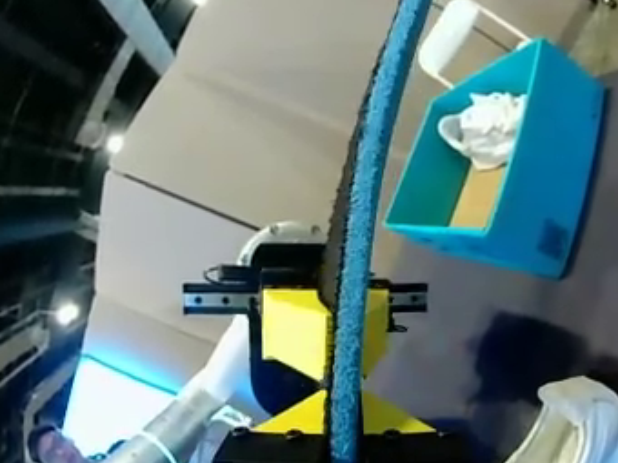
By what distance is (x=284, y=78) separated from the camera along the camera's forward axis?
1796mm

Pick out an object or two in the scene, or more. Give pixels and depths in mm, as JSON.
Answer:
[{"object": "insole", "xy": [366, 187], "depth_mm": 82}]

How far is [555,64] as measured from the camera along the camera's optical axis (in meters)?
0.399

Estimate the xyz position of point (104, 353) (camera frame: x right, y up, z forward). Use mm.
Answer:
(-1208, -683, 1925)

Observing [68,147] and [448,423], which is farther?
[68,147]

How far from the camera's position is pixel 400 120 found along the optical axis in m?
1.853

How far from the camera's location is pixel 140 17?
14.293 ft

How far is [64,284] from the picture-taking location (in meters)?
5.460

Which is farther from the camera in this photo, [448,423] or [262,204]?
[262,204]

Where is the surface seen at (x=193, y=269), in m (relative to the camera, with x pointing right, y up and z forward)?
(-0.571, -0.182, 1.825)

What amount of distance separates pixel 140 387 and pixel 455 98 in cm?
206.7

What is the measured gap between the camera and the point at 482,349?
51.5 centimetres

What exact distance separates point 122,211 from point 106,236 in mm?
198

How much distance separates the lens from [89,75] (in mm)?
4420

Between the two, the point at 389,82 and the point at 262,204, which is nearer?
the point at 389,82

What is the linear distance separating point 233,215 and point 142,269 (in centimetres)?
59.7

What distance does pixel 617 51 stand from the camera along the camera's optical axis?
4.067ft

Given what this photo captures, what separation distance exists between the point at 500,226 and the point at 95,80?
576.5cm
